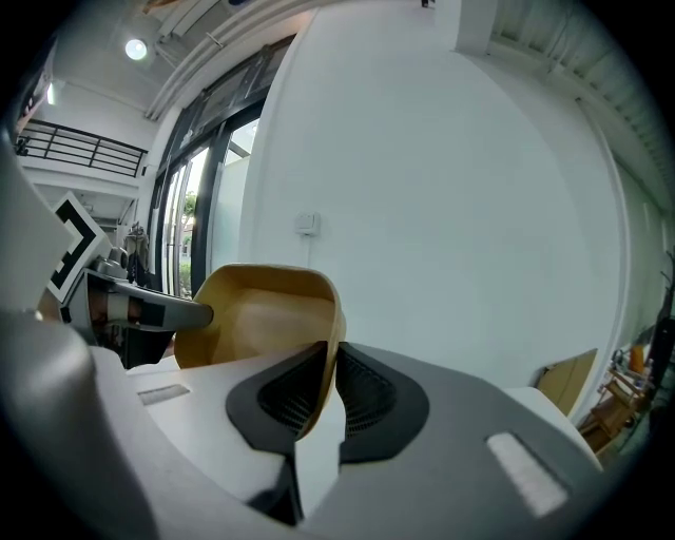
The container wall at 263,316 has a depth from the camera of 150 millimetres.
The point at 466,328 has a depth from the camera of 423 millimetres.
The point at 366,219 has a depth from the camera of 523 millimetres.
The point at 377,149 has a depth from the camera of 499 millimetres.
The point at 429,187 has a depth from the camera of 454 millimetres.
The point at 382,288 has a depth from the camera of 512 millimetres.
